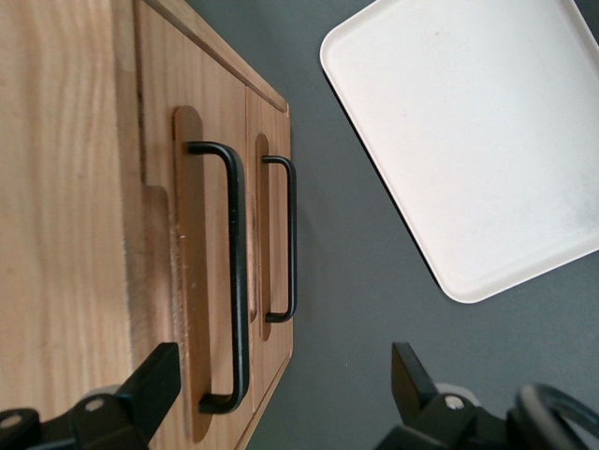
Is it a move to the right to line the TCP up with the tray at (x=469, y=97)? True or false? True.
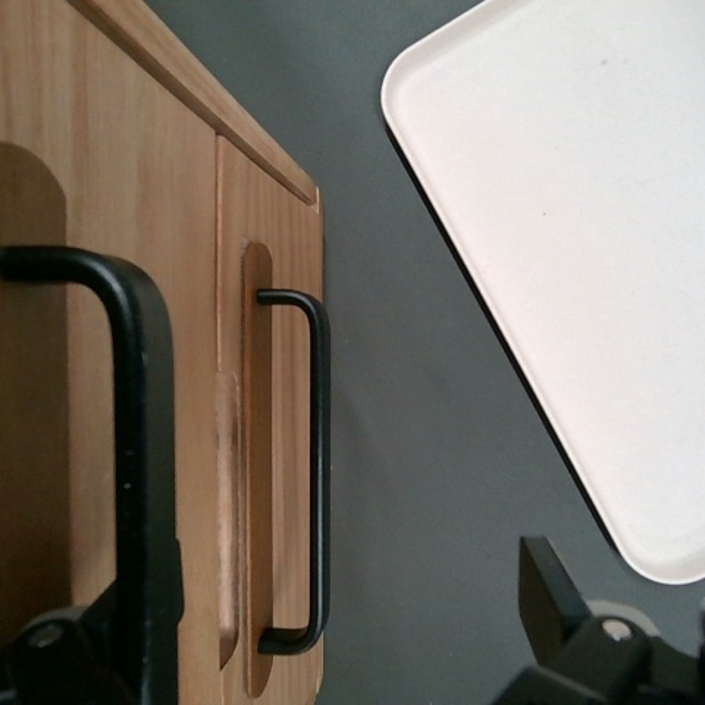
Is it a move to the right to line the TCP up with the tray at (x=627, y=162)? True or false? True.
